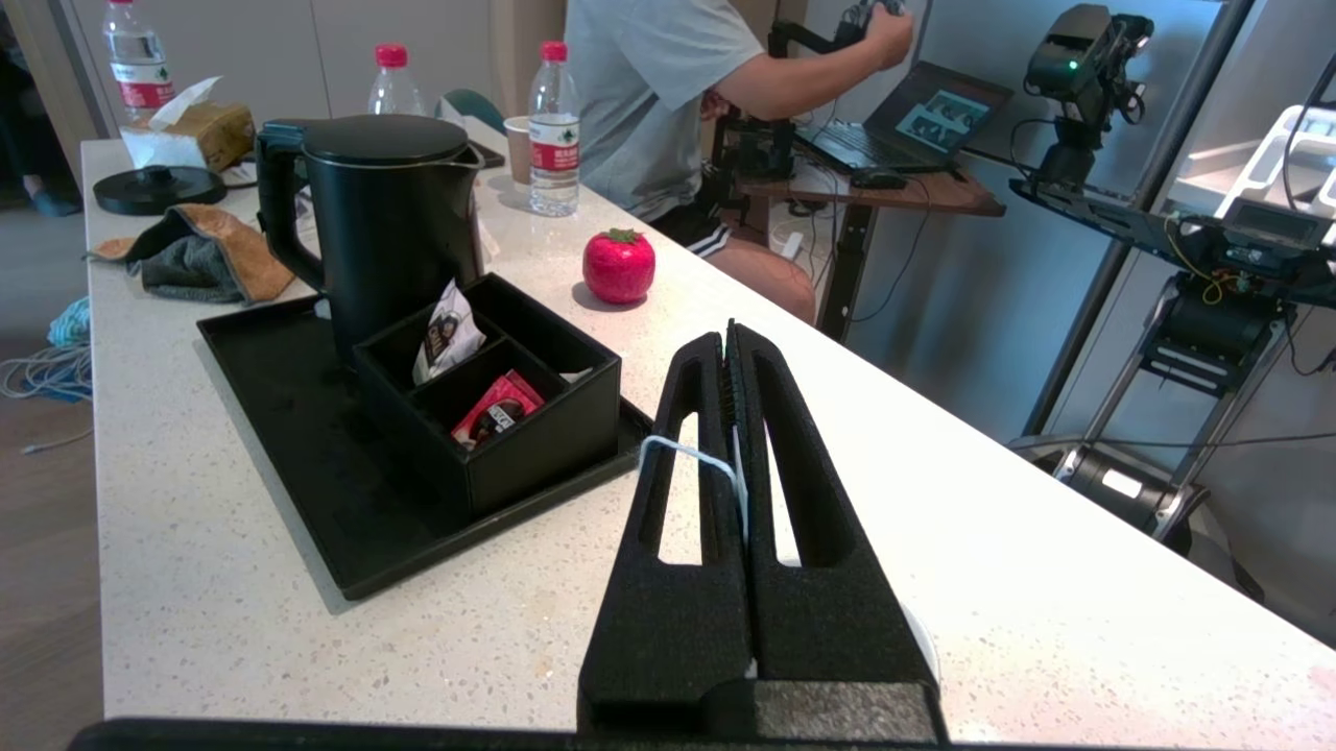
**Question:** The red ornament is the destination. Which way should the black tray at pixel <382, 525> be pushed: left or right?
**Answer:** right

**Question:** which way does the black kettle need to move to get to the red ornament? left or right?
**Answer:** right

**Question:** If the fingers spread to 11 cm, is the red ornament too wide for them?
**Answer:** no

